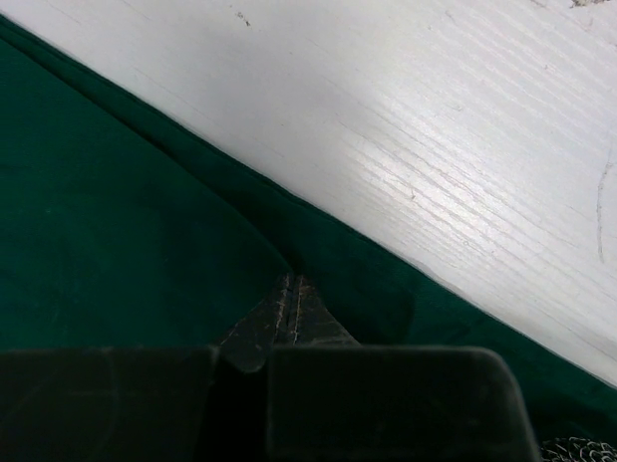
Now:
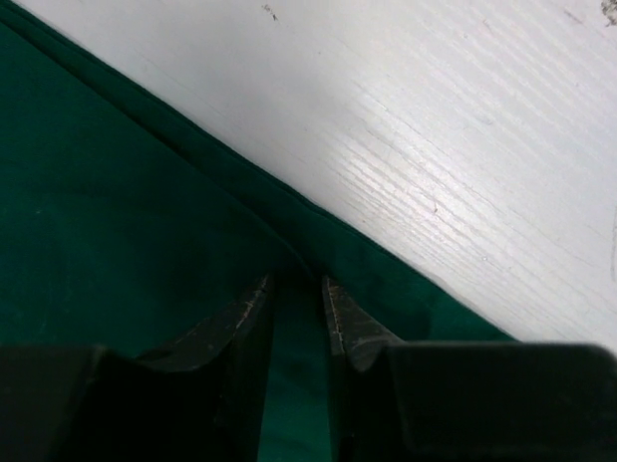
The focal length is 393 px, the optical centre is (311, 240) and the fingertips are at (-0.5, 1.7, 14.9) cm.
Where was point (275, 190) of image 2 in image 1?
[257, 183]
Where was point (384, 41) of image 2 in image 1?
[349, 37]
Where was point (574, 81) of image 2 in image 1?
[543, 63]
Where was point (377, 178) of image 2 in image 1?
[353, 168]
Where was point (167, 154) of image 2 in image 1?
[158, 155]
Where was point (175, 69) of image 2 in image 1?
[162, 77]
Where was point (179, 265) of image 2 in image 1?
[172, 256]
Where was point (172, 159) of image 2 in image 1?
[162, 159]
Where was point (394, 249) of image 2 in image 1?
[374, 236]
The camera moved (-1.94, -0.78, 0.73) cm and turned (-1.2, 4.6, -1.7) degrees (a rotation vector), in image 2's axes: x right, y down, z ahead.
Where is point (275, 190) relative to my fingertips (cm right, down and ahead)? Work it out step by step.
Same point in image 1: (257, 183)
Lens distortion: small
With the camera's turn undone = (257, 183) rotated by (1.2, -4.6, 1.7) degrees = (226, 172)
Disparity in x = 226 - 275 = -49 px
Pixels from centre = 226 - 311 = -85 px
Depth = (focal length * move right - pixels from centre * move ahead) / disparity = (393 * (-1.94) - (-85) * 0.73) / (-49) = (-762.42 - (-62.05)) / (-49) = -700.37 / (-49) = 14.3 cm
Right of the camera = (x - centre x) * depth / focal length = (275 - 311) * 14.3 / 393 = -1.3 cm
Down from the camera = (y - centre y) * depth / focal length = (190 - 240) * 14.3 / 393 = -1.8 cm
From the fingertips = (right, down, depth) - fingertips = (-1.3, -1.8, 14.3) - (-0.5, 1.7, 14.9) = (-0.8, -3.5, -0.6) cm
Is that point where the fingertips would close? no
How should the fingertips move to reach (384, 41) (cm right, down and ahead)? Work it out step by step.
Same point in image 1: (349, 37)
Lens distortion: small
With the camera's turn undone = (349, 37) rotated by (1.2, -4.6, 1.7) degrees = (324, 28)
Disparity in x = 324 - 384 = -60 px
Pixels from centre = 324 - 311 = 13 px
Depth = (focal length * move right - pixels from centre * move ahead) / disparity = (393 * (-1.94) - 13 * 0.73) / (-60) = (-762.42 - 9.49) / (-60) = -771.91 / (-60) = 12.9 cm
Right of the camera = (x - centre x) * depth / focal length = (384 - 311) * 12.9 / 393 = 2.4 cm
Down from the camera = (y - centre y) * depth / focal length = (41 - 240) * 12.9 / 393 = -6.5 cm
From the fingertips = (right, down, depth) - fingertips = (2.4, -6.5, 12.9) - (-0.5, 1.7, 14.9) = (2.9, -8.2, -2.0) cm
Is that point where the fingertips would close? no
